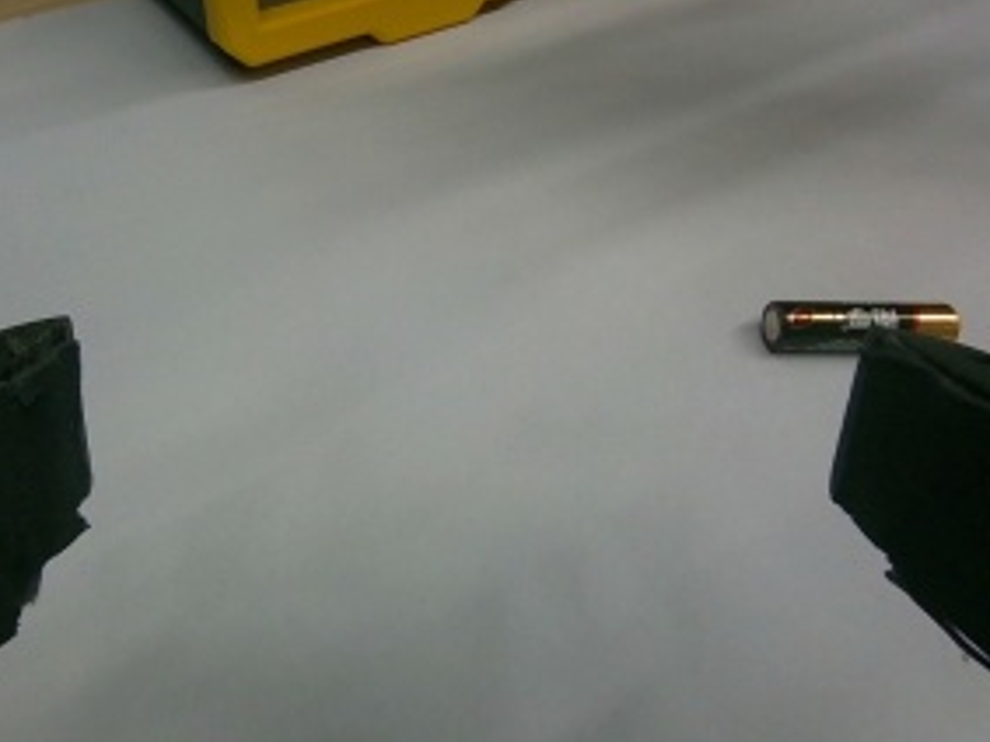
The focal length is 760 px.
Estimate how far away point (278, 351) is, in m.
0.222
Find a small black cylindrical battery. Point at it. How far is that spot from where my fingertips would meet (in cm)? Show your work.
Where the fingertips would meet: at (456, 335), depth ≈ 11.2 cm
Small black cylindrical battery: at (802, 327), depth ≈ 21.1 cm
Forward = object depth - fingertip depth = 21.1 - 11.2 = 9.9 cm
Right of the fingertips ≈ 10.6 cm
Down from the fingertips ≈ -0.1 cm
Straight-line distance = √(forward² + right² + down²) = √(9.9² + 10.6² + (-0.1)²) = 14.5 cm
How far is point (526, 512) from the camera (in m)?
0.184
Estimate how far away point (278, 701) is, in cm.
15.5
